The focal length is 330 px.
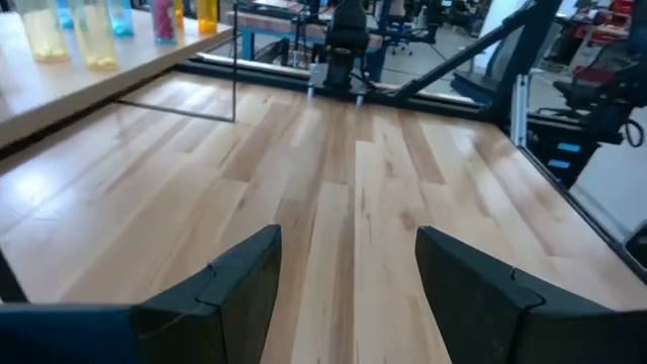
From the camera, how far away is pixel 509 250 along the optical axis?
36.1 cm

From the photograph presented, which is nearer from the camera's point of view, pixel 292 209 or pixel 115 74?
pixel 115 74

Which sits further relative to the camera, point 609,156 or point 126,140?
point 609,156

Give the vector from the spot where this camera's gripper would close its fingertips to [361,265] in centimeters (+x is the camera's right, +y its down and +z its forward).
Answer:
(2.4, 5.8, 20.3)

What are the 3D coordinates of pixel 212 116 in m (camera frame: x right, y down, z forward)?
(-0.188, -0.113, 0.544)

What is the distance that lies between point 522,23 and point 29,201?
784mm

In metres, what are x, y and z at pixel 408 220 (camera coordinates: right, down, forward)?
(0.097, 0.042, 0.382)

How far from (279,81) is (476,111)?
0.436 meters

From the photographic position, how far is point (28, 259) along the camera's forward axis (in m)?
0.264

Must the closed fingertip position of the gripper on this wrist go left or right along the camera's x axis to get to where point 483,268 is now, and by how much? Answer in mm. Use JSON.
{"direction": "right", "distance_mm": 26}

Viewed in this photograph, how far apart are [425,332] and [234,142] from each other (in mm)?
359

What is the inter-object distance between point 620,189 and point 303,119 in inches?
102.97

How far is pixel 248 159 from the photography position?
1.467 ft

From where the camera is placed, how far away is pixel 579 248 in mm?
382

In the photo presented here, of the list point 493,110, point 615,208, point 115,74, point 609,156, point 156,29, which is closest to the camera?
point 115,74

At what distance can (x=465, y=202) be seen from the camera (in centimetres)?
43.2

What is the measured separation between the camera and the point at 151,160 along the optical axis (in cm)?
41.0

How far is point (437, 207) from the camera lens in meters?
0.413

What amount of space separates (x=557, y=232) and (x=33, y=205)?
1.908 feet

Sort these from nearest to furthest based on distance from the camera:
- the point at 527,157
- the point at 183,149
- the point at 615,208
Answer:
the point at 183,149 < the point at 527,157 < the point at 615,208

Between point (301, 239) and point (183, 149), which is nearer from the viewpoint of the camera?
point (301, 239)

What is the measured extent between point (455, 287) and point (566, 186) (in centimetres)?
86.7

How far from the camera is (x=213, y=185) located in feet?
1.266

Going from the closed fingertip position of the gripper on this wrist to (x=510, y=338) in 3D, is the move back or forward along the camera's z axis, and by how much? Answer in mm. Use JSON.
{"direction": "back", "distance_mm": 48}

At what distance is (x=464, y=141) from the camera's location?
614 millimetres

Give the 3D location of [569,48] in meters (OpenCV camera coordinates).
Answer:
(2.985, -1.672, 3.959)

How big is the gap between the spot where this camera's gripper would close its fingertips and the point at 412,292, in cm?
21.0
